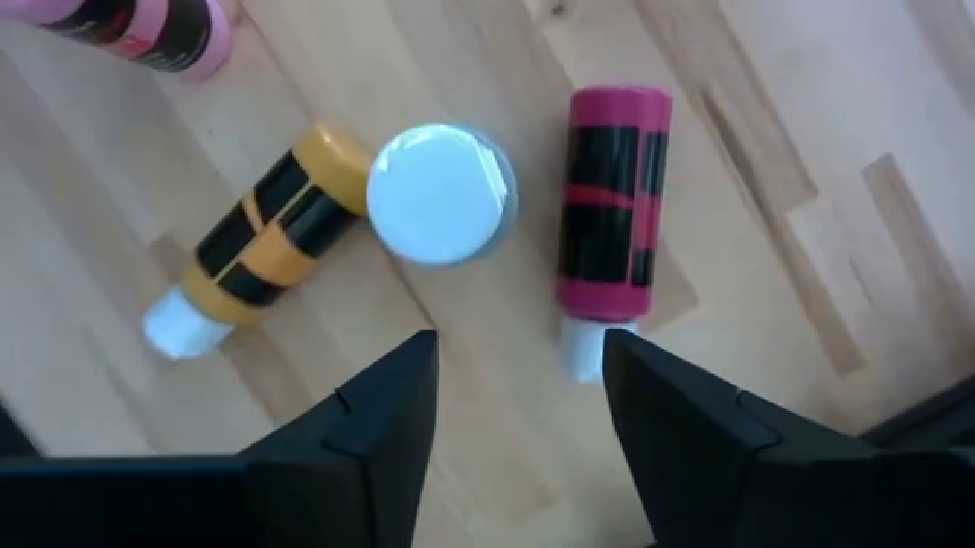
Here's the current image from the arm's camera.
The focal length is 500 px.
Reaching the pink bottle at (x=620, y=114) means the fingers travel 0.033 m right, 0.046 m up and 0.070 m forward.
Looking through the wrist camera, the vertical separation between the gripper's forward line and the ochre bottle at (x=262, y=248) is 0.004 m up.
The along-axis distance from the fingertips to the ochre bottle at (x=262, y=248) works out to 0.061 m.
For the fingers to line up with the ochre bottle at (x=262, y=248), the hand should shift 0.085 m left.
